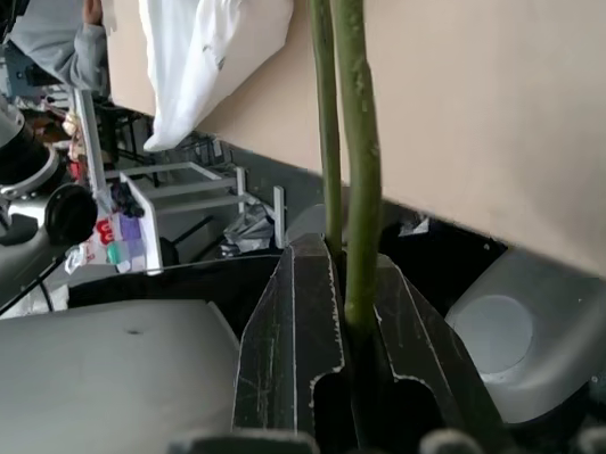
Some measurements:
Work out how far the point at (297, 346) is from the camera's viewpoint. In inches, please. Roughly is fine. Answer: 2 inches
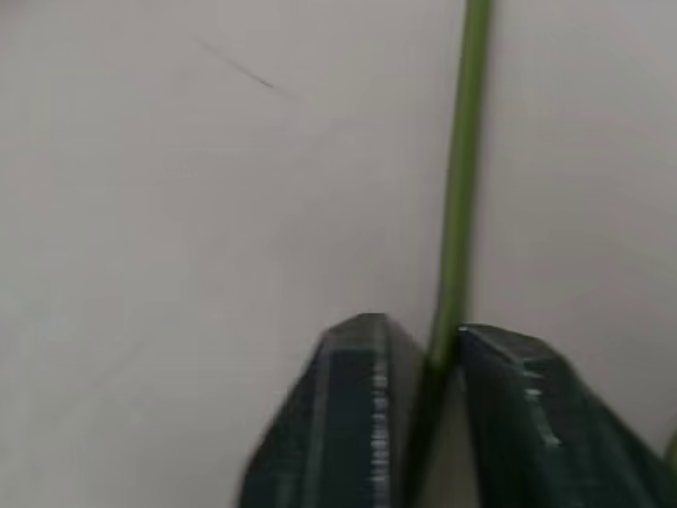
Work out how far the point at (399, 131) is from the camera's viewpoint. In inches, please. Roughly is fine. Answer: 5 inches
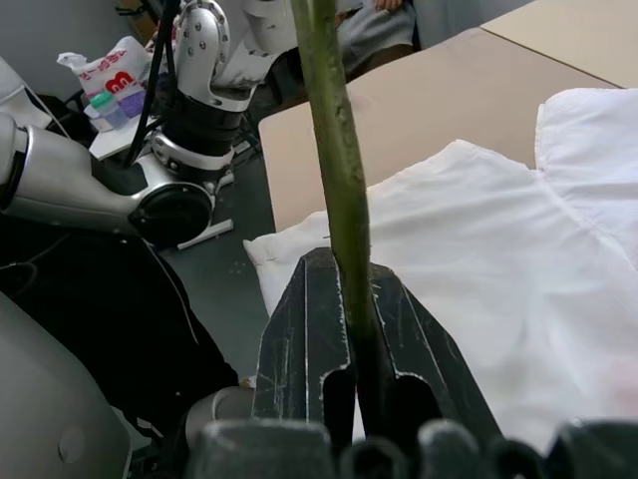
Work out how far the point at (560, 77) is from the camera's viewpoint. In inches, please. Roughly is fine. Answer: 18 inches
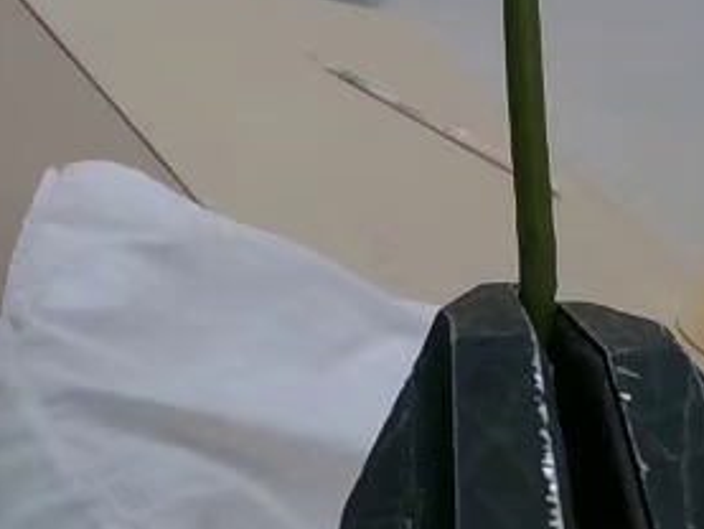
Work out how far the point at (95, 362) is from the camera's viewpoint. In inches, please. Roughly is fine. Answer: 13 inches
